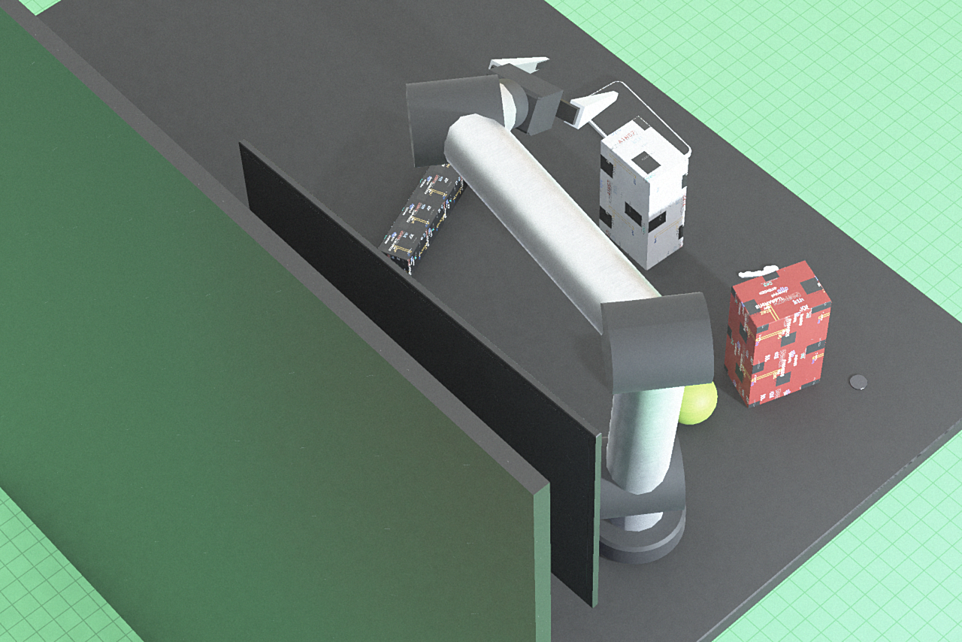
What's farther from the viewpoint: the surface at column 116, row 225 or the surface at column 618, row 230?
The surface at column 618, row 230
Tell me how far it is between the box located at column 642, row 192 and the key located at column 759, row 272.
0.2 m
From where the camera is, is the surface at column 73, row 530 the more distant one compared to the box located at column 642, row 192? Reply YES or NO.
YES
